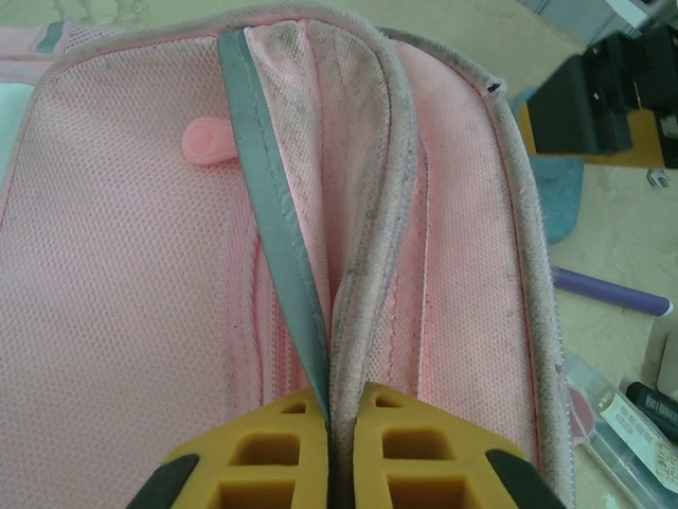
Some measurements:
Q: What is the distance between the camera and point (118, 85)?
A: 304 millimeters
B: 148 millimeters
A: B
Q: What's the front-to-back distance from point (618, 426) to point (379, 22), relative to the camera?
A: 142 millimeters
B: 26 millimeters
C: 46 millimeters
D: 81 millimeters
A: A
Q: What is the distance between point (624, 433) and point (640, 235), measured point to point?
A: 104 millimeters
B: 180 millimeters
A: B
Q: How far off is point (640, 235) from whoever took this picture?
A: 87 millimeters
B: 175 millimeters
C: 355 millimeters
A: C
